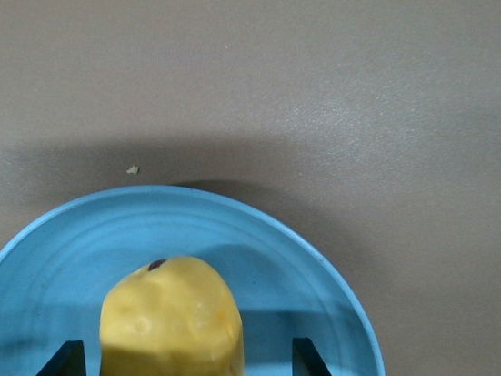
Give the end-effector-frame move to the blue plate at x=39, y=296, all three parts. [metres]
0.076 m to the left / 0.019 m up / 0.015 m forward

